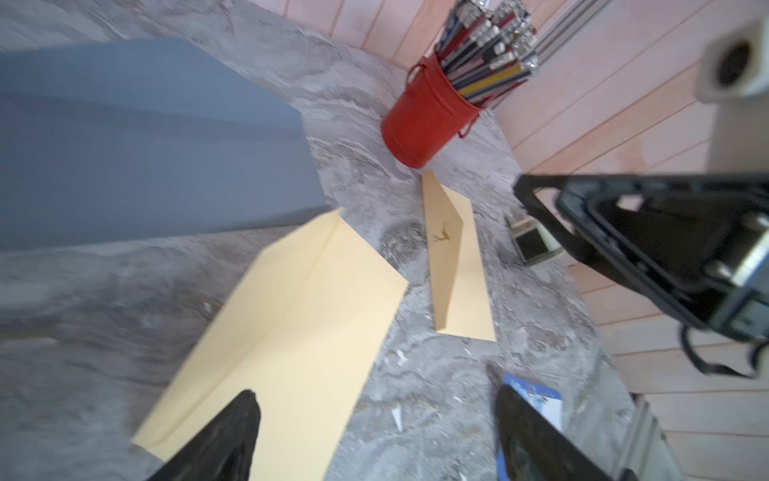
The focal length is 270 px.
Question: How far is the narrow yellow envelope near 460,298 laterally from where the fingertips are?
Answer: Close to 10.8 cm right.

Question: The narrow yellow envelope near 460,298: how far in front of the fingers, along the direction the hand points?
Answer: 22.1 cm forward.

